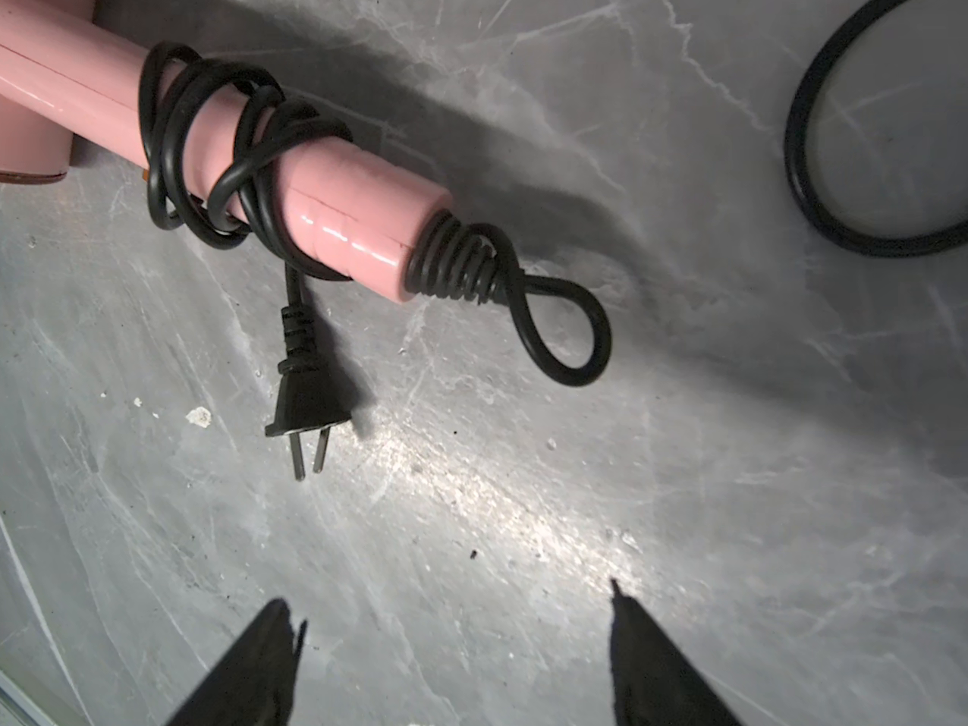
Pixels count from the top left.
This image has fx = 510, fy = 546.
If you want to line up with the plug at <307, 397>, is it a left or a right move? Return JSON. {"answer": "left"}
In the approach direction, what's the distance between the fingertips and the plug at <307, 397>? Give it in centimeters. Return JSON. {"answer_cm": 8.8}
